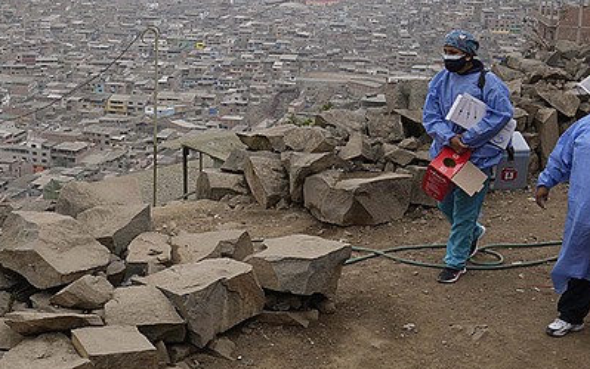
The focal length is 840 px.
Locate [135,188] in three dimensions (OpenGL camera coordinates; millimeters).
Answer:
(-1476, -34, -7684)

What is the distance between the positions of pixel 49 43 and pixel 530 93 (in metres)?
16.6

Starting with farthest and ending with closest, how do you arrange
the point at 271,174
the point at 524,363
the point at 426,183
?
the point at 271,174 > the point at 426,183 > the point at 524,363

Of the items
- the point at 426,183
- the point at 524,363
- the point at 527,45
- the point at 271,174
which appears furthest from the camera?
the point at 527,45

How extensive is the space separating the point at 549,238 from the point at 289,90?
10683 millimetres

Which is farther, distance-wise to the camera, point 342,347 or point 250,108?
point 250,108

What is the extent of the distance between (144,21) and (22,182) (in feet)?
48.5

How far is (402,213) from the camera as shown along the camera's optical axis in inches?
329

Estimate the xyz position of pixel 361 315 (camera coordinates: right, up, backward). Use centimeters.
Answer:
(49, -97, -640)

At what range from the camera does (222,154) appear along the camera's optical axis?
1096cm

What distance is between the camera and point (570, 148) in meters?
5.79

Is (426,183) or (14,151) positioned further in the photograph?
(14,151)

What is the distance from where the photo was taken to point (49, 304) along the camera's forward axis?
5587mm

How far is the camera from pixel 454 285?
691cm

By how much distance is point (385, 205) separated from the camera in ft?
27.0

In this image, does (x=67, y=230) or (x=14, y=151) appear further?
(x=14, y=151)

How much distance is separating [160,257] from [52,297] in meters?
1.07

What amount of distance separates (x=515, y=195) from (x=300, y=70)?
12012 mm

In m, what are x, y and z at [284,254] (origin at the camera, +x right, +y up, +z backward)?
(-0.08, -0.51, -6.15)

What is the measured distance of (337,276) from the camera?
6.31m

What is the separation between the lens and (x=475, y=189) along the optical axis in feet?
21.3

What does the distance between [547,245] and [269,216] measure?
8.74 feet

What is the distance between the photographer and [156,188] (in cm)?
1188
